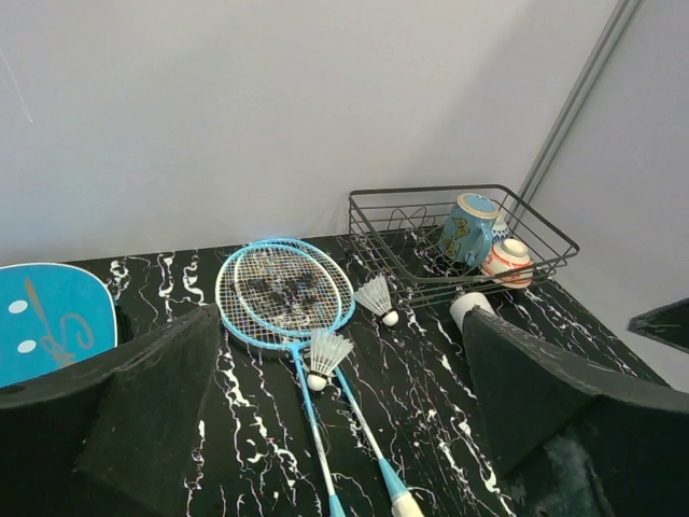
Q1. Say the depth of pixel (448, 67).
Options: 146 cm | 17 cm | 71 cm | 35 cm
A1. 71 cm

Q2. Work out how far the rackets at pixel (282, 291) is from the camera's viewpoint.
Options: 99 cm | 70 cm
A2. 70 cm

Q3. Let me check the distance from pixel (163, 274) to the rack at pixel (458, 232).
Options: 26 cm | 111 cm | 53 cm
A3. 53 cm

